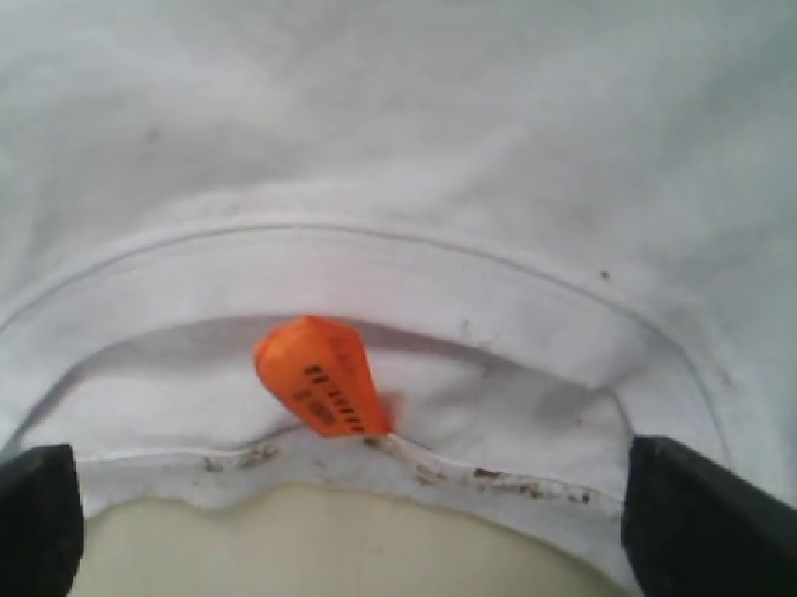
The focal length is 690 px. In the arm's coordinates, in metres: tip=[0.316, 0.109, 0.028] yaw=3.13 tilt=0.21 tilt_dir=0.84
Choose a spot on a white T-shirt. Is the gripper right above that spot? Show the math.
White T-shirt: at (347, 139)
Spot straight below the gripper: (372, 388)
Error right in the picture ≈ -0.009 m
Error up in the picture ≈ 0.046 m
Picture right, in the arm's axes = (cos(yaw), sin(yaw)) = (cos(3.13), sin(3.13)) = (-1.000, 0.012)
Picture up, in the arm's axes = (-sin(yaw), cos(yaw)) = (-0.012, -1.000)
Move = error right × picture right + error up × picture up = -0.009 × (-1.000, 0.012) + 0.046 × (-0.012, -1.000) = (0.008, -0.046) m
New position = tip + move = (0.316, 0.109) + (0.008, -0.046) = (0.324, 0.063) m
Distance to move = √(0.008² + (-0.046)²) = 0.047 m
Lined up (within 0.02 m)? 0.047 ≥ 0.02, so no
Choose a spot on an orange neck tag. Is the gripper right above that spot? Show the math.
Orange neck tag: at (321, 377)
Spot straight below the gripper: (372, 388)
Error right in the picture ≈ -0.009 m
Error up in the picture ≈ 0.010 m
Picture right, in the arm's axes = (cos(yaw), sin(yaw)) = (cos(3.13), sin(3.13)) = (-1.000, 0.012)
Picture up, in the arm's axes = (-sin(yaw), cos(yaw)) = (-0.012, -1.000)
Move = error right × picture right + error up × picture up = -0.009 × (-1.000, 0.012) + 0.010 × (-0.012, -1.000) = (0.009, -0.010) m
New position = tip + move = (0.316, 0.109) + (0.009, -0.010) = (0.325, 0.099) m
Distance to move = √(0.009² + (-0.010)²) = 0.013 m
Lined up (within 0.02 m)? 0.013 < 0.02, so yes
